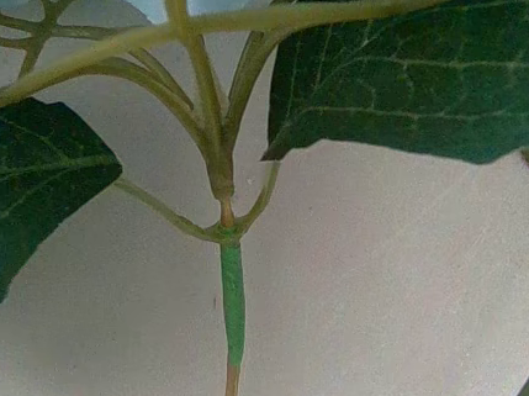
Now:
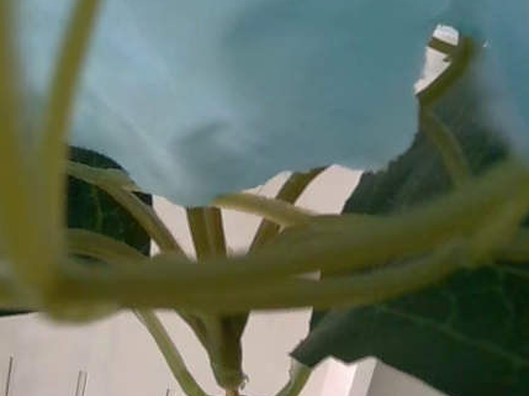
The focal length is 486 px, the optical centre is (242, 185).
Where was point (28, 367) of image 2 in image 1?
out of view
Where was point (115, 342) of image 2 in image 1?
out of view
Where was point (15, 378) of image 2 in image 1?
out of view
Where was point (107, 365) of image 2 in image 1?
out of view
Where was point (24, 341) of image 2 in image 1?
out of view
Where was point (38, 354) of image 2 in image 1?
out of view
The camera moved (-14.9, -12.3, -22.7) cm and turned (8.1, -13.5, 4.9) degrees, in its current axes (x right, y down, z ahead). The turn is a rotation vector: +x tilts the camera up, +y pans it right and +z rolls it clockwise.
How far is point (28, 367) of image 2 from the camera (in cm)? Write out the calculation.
In image 1: out of view, so can't triangulate
Estimated depth ≈ 32.0 cm
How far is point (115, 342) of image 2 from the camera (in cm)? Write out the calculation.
In image 1: out of view, so can't triangulate
Estimated depth ≈ 31.8 cm
